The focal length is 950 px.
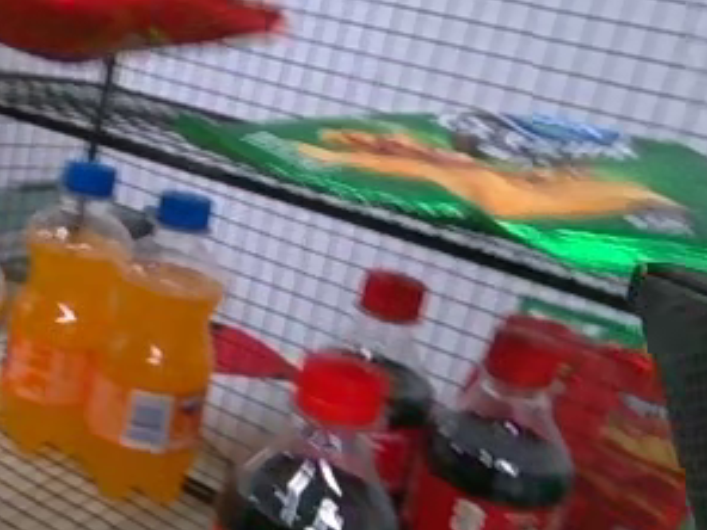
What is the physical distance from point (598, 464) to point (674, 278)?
415mm

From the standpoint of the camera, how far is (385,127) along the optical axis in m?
0.350

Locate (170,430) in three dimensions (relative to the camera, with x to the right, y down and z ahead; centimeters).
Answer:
(-9.2, 8.4, 47.3)

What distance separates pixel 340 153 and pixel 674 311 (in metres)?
0.209

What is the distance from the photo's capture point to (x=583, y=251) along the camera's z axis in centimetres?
24.5

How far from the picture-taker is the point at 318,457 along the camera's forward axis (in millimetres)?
313

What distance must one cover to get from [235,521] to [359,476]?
4.4 centimetres

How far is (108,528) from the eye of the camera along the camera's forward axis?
0.449 m

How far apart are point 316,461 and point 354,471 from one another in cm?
1.3

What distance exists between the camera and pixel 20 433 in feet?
1.628

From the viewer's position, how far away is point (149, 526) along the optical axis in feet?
1.513

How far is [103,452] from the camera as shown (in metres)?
0.468

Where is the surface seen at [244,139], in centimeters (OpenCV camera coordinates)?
(-3.3, -3.8, 28.5)

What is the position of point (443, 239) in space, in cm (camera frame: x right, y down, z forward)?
(2.5, -0.7, 27.0)

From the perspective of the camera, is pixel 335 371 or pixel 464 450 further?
pixel 464 450

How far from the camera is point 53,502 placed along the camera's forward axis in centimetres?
45.5

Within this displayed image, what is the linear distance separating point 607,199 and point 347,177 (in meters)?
0.075

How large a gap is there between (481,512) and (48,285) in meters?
0.244

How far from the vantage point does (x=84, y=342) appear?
48.0 centimetres
